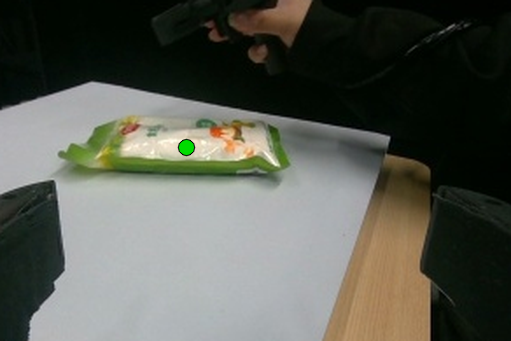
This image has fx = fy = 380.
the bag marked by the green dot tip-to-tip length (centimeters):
21
